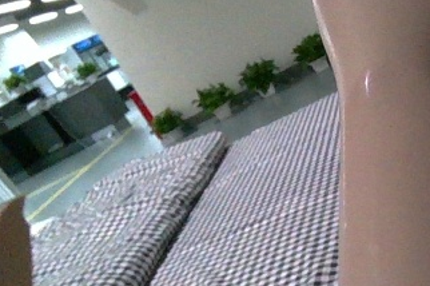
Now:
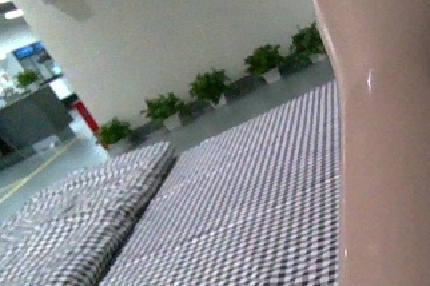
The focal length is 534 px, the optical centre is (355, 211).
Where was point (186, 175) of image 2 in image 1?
[238, 164]
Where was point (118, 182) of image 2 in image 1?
[173, 171]
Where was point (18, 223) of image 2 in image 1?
[81, 211]
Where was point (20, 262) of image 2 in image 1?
[84, 248]
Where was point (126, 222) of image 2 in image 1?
[181, 210]
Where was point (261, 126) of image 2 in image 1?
[310, 115]
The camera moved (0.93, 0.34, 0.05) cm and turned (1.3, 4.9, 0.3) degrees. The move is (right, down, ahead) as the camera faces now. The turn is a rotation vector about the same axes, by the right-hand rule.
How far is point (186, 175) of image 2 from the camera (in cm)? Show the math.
Same point in image 1: (238, 164)
Lens distortion: small
With the camera's turn undone = (238, 164) rotated by (-1.3, -4.9, -0.3) degrees = (189, 176)
Shift in x = 189 - 186 = 3 px, too small to triangulate
Depth by eye ≈ 148.3 cm
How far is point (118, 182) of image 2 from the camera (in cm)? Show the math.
Same point in image 1: (173, 171)
Lens distortion: small
With the camera's turn undone = (173, 171) rotated by (-1.3, -4.9, -0.3) degrees = (120, 183)
Shift in x = 120 - 118 = 2 px, too small to triangulate
Depth by eye ≈ 149.3 cm
